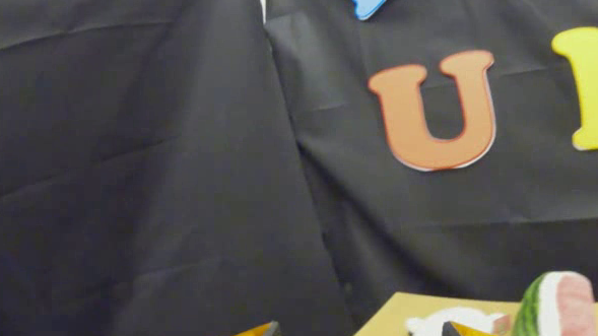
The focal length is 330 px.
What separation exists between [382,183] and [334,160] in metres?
0.16

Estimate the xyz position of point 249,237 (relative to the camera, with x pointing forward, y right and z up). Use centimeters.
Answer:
(91.1, -14.7, -22.1)

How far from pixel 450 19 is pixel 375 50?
234mm

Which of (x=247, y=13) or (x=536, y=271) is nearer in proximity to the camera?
(x=536, y=271)

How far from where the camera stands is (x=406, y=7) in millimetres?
747

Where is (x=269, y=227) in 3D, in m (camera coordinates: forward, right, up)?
(0.939, -0.090, -0.197)

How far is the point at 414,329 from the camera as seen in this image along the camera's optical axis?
567mm

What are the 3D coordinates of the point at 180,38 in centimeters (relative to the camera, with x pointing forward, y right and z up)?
(86.2, -37.6, 43.9)

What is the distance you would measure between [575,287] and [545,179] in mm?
311

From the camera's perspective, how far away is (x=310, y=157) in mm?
999

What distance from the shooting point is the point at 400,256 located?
2.876ft

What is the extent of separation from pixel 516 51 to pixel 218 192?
0.86m

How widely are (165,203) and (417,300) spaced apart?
733mm

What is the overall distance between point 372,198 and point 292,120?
1.216 feet

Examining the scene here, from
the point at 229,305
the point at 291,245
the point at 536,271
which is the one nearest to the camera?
the point at 536,271

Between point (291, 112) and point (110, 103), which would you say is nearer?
point (110, 103)

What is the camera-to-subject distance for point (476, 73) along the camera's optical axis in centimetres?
65.7

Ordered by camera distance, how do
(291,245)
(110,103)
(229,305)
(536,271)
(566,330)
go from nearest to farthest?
(566,330), (536,271), (110,103), (229,305), (291,245)

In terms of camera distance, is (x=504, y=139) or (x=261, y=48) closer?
(x=504, y=139)

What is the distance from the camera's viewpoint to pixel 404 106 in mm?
803

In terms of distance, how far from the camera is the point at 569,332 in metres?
0.29

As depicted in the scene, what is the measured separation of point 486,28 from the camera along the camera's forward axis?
2.019 ft

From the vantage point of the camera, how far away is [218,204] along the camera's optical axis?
2.915 feet
